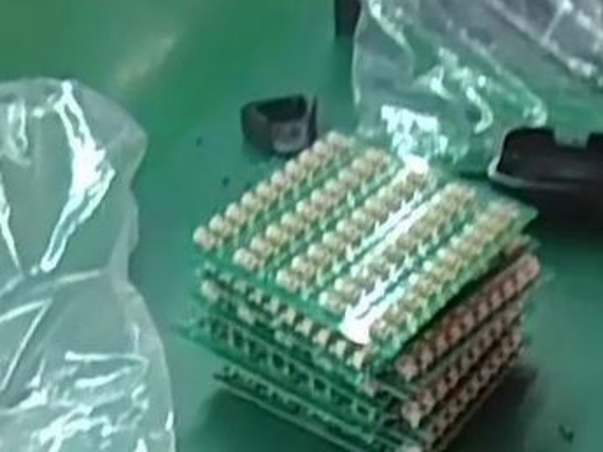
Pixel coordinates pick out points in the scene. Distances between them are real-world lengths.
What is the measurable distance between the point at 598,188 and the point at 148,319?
0.676ft

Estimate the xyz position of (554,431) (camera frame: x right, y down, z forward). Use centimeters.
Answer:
(9.0, 7.3, 40.7)

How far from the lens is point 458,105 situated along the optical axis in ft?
1.838

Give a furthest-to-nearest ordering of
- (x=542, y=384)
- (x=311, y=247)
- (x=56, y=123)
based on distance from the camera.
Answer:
(x=56, y=123) > (x=542, y=384) > (x=311, y=247)

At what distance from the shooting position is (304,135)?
575 mm

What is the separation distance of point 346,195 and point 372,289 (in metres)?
0.052

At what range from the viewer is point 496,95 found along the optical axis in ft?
1.844

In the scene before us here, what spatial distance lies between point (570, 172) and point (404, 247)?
0.170 metres

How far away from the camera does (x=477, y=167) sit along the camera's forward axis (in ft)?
1.802

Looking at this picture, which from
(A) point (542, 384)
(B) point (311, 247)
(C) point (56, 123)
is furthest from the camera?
(C) point (56, 123)

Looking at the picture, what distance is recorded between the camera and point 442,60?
580 millimetres

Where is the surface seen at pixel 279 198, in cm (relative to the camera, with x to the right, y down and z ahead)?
(-0.7, -1.0, 40.9)

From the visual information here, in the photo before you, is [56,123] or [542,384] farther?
[56,123]

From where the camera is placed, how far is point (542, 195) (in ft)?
1.652

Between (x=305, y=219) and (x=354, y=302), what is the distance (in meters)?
0.045

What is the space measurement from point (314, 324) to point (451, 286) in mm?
44

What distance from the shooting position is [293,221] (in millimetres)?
396

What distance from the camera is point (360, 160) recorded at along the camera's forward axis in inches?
16.47

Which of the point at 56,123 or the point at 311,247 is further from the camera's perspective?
the point at 56,123

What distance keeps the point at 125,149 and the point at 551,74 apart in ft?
0.708

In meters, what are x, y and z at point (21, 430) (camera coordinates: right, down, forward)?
(-0.093, 0.069, 0.416)

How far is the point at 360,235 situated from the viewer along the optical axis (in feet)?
1.274
